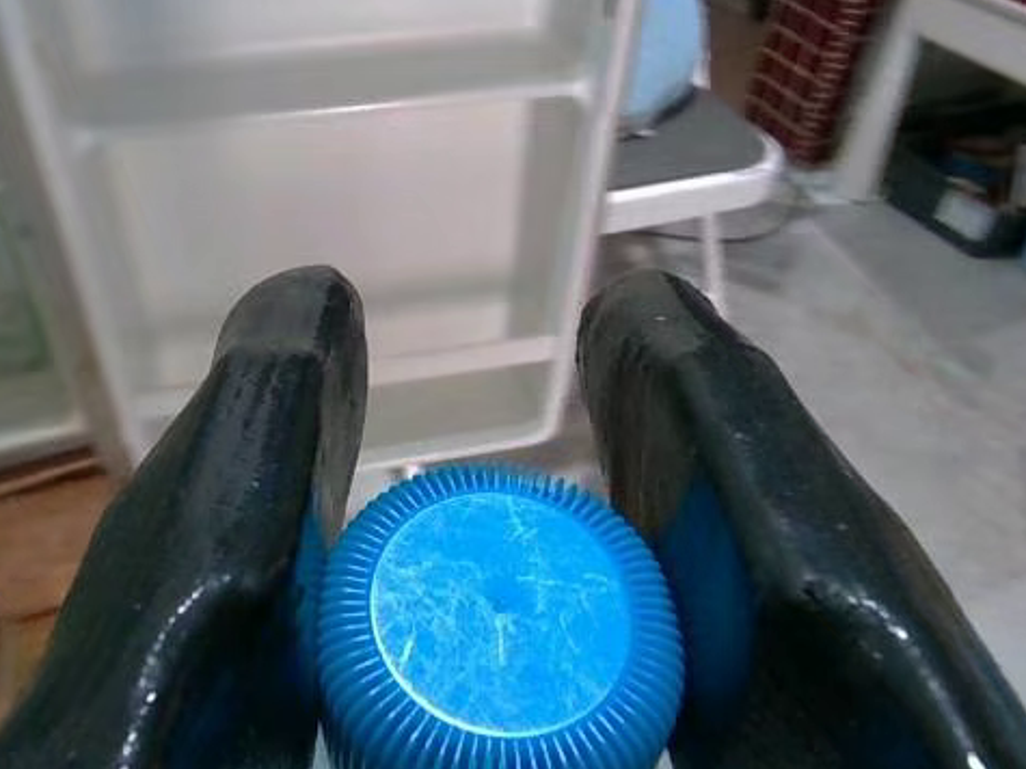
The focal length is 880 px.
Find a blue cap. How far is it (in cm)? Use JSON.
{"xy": [500, 601], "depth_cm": 6.5}
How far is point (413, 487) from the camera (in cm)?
7.4
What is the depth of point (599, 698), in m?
0.061
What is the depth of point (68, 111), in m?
0.514
